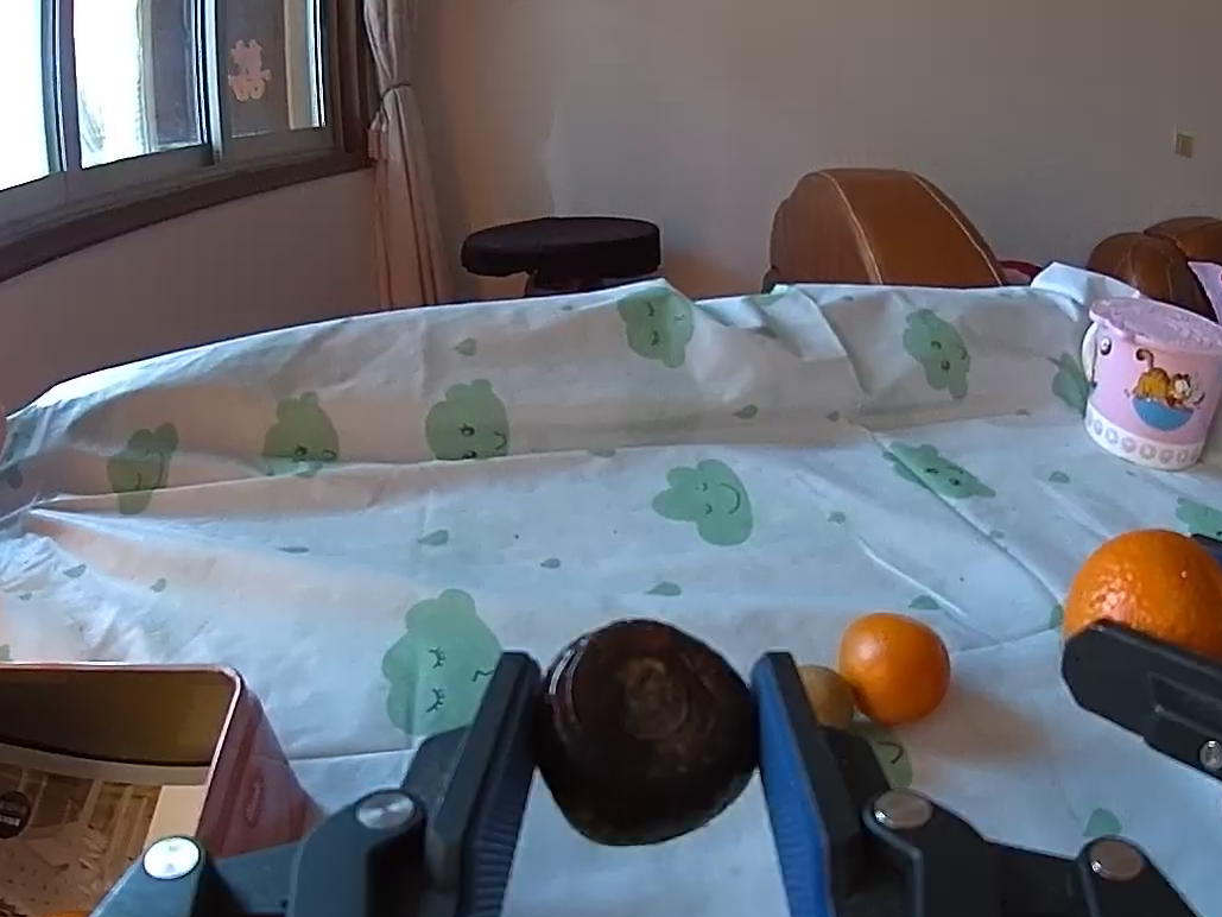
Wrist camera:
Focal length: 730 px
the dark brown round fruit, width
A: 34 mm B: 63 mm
A
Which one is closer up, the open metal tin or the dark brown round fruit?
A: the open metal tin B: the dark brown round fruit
B
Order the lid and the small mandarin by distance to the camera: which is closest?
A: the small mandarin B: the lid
A
